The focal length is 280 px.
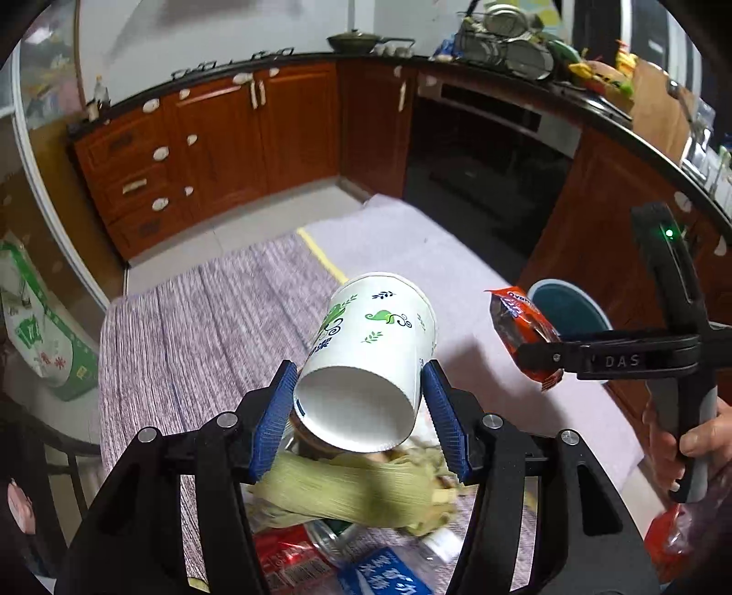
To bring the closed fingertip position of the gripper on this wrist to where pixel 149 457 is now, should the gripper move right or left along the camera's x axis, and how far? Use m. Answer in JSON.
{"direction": "left", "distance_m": 0.054}

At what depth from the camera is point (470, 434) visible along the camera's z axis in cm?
6.7

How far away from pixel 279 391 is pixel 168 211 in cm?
133.0

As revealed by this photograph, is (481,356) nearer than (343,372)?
No

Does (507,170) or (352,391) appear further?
(507,170)

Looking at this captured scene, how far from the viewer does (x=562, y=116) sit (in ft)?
1.46

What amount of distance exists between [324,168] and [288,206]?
285 millimetres

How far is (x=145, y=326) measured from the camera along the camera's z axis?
0.31 meters

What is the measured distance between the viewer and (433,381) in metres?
0.10

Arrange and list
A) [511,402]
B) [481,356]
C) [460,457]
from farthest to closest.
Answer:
[481,356]
[511,402]
[460,457]

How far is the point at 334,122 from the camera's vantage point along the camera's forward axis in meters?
1.23

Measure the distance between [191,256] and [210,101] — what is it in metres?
0.71

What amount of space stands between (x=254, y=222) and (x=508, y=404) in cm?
134.1

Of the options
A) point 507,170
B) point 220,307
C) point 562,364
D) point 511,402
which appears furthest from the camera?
point 507,170

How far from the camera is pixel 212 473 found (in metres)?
0.05

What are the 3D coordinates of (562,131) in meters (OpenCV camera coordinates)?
(0.511, -0.416, 0.471)

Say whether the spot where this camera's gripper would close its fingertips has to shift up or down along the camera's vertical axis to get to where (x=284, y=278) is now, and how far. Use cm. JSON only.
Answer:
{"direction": "up", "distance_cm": 6.0}

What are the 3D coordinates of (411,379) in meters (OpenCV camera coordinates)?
(0.020, 0.031, 0.101)

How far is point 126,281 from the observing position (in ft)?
3.37

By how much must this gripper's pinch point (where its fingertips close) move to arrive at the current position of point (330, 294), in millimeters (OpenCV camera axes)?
(-35, -40, 223)

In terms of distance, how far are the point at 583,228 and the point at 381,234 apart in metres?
0.57

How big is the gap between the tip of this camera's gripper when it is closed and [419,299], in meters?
0.05

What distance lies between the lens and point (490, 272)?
1.286 ft

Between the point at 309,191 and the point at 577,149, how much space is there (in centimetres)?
130.6

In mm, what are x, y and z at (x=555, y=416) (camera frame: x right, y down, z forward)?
(224, 134, 241)

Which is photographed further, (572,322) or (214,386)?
(572,322)

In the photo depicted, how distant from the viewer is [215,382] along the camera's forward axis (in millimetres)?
267
